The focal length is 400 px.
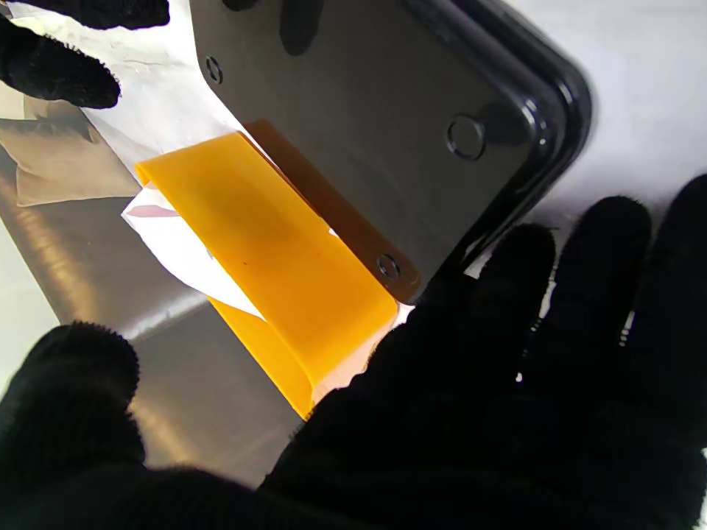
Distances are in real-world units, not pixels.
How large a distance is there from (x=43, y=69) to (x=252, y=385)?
1.443 ft

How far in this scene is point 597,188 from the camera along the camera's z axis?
0.343 ft

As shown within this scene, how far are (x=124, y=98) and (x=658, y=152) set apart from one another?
0.49 meters

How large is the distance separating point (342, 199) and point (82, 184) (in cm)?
62.8

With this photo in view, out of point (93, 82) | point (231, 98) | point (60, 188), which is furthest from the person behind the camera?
point (60, 188)

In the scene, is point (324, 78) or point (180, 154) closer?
point (324, 78)

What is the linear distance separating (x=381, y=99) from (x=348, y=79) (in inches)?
0.49

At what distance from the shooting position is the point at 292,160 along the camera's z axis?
18.7 centimetres

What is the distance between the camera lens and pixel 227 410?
0.51 m

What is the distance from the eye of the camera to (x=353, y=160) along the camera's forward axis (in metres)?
0.15

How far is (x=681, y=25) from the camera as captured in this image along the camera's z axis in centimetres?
7.3

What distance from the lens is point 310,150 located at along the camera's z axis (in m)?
0.17

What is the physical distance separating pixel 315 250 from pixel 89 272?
0.48 meters

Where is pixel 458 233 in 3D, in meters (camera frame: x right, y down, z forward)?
(0.037, -0.011, 0.139)

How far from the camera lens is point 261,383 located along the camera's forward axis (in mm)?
533

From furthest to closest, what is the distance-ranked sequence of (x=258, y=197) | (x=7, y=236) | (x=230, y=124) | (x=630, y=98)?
(x=7, y=236) → (x=230, y=124) → (x=258, y=197) → (x=630, y=98)

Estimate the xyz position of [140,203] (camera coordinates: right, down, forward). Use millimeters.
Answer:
(-119, -34, 237)

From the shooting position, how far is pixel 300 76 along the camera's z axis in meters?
0.15

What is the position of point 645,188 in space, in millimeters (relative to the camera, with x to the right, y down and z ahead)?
(73, -19, 95)

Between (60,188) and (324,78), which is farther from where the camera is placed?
(60,188)

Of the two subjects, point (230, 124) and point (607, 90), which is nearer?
point (607, 90)

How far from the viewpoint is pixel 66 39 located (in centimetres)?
50.6

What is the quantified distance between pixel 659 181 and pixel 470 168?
0.05 metres
